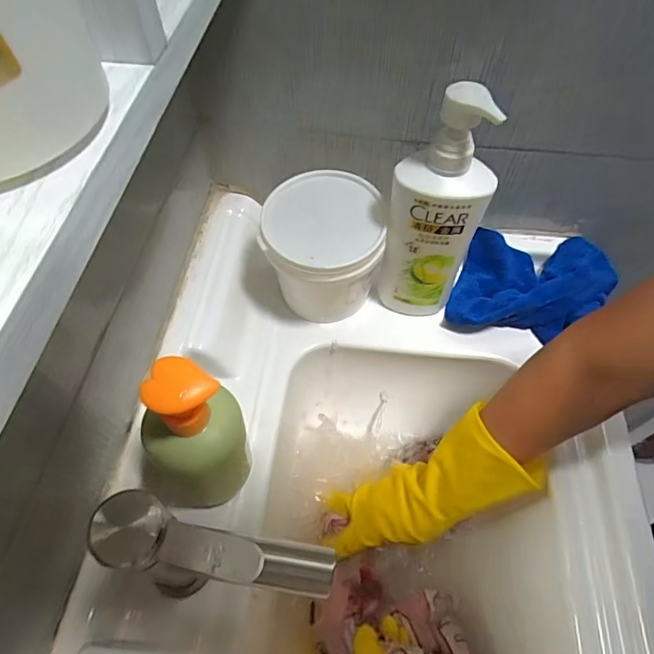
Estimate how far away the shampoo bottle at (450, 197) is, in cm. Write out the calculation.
Opposite edges: (484, 86), (387, 308)
True size ≈ 23.1 cm
Size in pixels = √((484 - 387)² + (308 - 86)²) = 242 px
Focal length ≈ 460 px
Depth = focal length · true size / size in pixels = 460 · 23.1 / 242 = 43.9 cm
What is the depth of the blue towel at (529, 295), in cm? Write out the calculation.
Opposite edges: (454, 286), (616, 286)
True size ≈ 18.5 cm
Size in pixels = 616 - 454 = 162 px
Depth = focal length · true size / size in pixels = 460 · 18.5 / 162 = 52.5 cm
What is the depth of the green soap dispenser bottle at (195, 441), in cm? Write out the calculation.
Opposite edges: (187, 357), (187, 508)
True size ≈ 10.6 cm
Size in pixels = 508 - 357 = 151 px
Depth = focal length · true size / size in pixels = 460 · 10.6 / 151 = 32.3 cm
